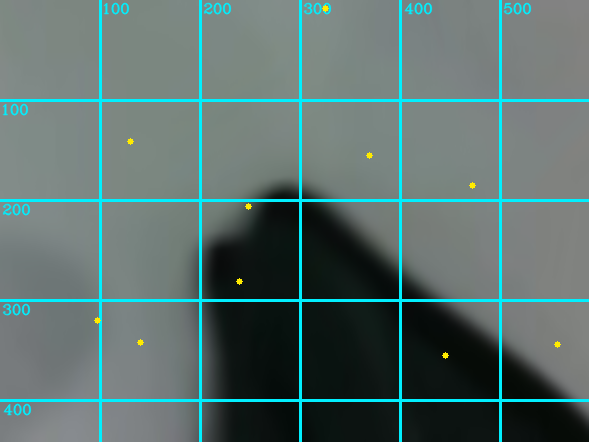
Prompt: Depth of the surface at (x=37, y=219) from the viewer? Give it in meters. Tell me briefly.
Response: The surface at (x=37, y=219) sits 0.223 m from the camera.

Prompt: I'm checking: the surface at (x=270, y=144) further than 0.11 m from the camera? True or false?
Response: true

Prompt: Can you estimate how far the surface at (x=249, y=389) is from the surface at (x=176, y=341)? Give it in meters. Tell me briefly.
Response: The distance separating the surface at (x=176, y=341) and the surface at (x=249, y=389) is roughly 0.017 m.

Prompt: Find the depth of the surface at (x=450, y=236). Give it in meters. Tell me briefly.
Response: The surface at (x=450, y=236) sits 0.247 m from the camera.

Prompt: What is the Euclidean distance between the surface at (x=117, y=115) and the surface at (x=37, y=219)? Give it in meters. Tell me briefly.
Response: Straight-line distance, the surface at (x=117, y=115) to the surface at (x=37, y=219): 0.028 m.

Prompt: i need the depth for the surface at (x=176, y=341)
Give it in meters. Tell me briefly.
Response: In this image, the depth of the surface at (x=176, y=341) is roughly 0.224 m.

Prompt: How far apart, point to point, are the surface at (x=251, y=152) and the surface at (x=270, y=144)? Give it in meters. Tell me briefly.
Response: Taking depth into account, the surface at (x=251, y=152) and the surface at (x=270, y=144) are 0.005 m apart.

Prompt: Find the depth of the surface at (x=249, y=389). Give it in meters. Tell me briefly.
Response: Along the camera's viewing axis, the surface at (x=249, y=389) is 0.219 m out.

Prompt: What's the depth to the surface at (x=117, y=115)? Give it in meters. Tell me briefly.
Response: Seen from the camera, the surface at (x=117, y=115) lies at a depth of 0.234 m.

